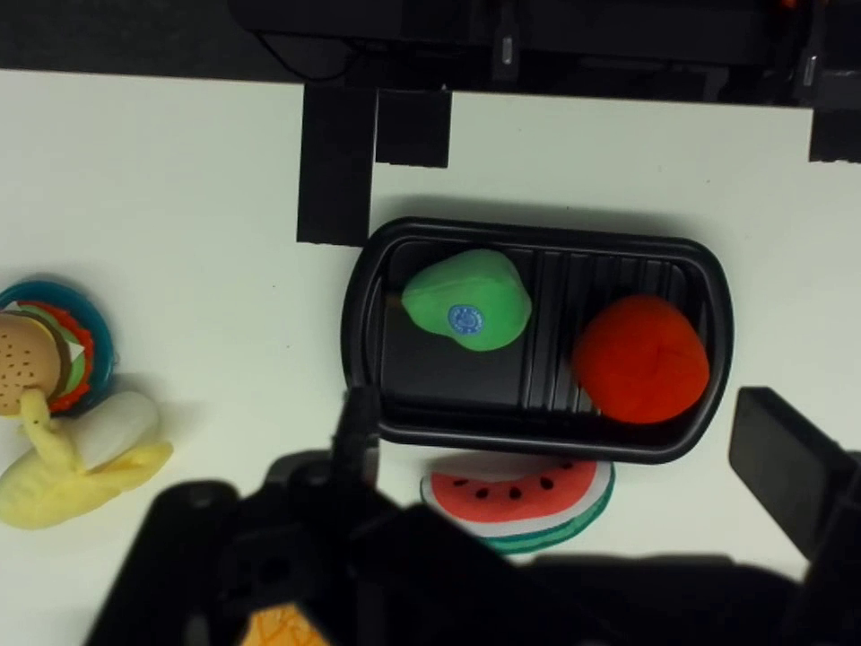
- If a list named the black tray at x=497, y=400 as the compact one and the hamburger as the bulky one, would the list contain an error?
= yes
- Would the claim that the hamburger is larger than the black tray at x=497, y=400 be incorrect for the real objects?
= yes
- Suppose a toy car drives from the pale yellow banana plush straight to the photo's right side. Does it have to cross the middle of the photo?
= yes
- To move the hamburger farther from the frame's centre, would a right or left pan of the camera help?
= right
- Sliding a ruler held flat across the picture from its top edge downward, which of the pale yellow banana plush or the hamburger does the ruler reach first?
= the hamburger
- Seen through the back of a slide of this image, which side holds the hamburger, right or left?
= right
